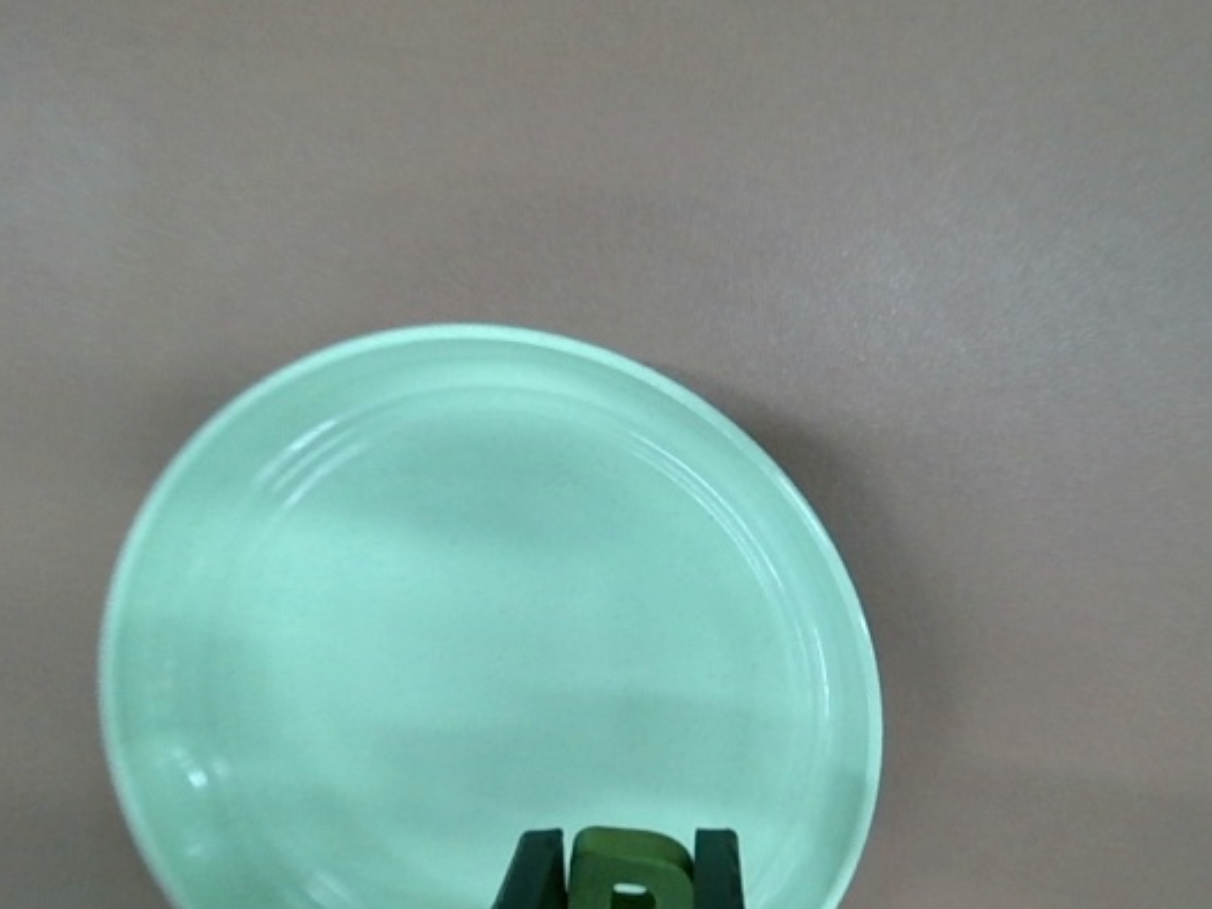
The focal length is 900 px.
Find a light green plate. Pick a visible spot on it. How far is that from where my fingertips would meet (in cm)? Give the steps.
Where the fingertips would meet: pixel (627, 880), depth ~ 16.4 cm
Light green plate: pixel (467, 587), depth ~ 23.9 cm
Ahead = object depth - fingertip depth = 23.9 - 16.4 = 7.5 cm
Right of the fingertips ~ -4.8 cm
Down from the fingertips ~ -5.1 cm
Total distance = sqrt(ahead**2 + right**2 + down**2) = sqrt(7.5**2 + (-4.8)**2 + (-5.1)**2) = 10.3 cm
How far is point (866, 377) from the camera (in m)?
0.223
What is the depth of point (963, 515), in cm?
22.7
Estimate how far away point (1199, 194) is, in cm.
20.8
